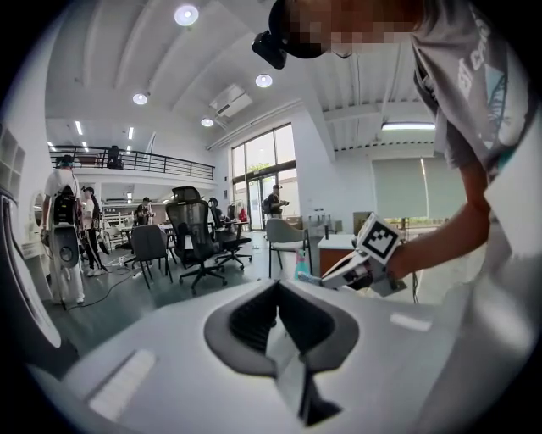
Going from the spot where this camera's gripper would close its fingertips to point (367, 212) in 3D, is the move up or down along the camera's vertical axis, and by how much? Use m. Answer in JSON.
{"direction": "up", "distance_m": 0.216}

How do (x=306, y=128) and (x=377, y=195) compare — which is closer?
(x=377, y=195)

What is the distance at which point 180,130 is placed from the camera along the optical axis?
446.2cm

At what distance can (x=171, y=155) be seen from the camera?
4332mm

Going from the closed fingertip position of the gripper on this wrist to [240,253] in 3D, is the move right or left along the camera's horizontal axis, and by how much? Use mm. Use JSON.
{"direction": "left", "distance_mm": 801}

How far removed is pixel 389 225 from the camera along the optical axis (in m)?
0.186

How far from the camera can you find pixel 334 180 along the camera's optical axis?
147.33 inches

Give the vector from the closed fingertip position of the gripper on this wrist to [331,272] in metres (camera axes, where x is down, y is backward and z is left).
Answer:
(0.076, -0.165, -0.124)

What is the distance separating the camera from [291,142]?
451.0 centimetres

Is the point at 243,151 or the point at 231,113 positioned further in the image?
the point at 243,151

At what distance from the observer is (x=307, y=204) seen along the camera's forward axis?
424.8 centimetres

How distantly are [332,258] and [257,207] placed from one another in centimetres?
463.0

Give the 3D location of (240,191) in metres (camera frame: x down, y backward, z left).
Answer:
(-1.229, -5.906, 1.647)

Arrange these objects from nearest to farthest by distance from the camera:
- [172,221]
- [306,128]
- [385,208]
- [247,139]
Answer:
[172,221] → [385,208] → [306,128] → [247,139]

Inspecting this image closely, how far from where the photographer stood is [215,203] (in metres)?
1.955

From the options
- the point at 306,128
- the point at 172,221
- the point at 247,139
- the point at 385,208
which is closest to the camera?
the point at 172,221

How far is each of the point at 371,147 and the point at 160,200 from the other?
33.149 feet

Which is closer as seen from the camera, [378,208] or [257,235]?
[378,208]

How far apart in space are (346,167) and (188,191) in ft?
13.457

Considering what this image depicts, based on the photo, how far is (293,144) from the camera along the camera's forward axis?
4.493m

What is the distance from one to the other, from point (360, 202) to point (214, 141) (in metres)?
7.054

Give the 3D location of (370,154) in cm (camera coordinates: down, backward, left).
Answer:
(-191.2, -311.8, -287.1)

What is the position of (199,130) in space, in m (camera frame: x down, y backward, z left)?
(-4.409, -5.190, 3.857)

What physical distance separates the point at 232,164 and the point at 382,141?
6131 millimetres

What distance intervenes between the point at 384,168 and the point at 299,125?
3217 millimetres

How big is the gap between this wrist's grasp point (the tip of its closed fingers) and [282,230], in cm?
125.0

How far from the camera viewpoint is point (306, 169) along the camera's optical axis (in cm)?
410.6
